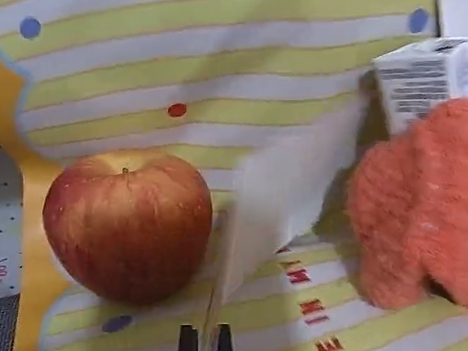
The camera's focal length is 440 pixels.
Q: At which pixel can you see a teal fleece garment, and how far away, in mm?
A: I can't see the teal fleece garment here.
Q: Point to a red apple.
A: (129, 223)
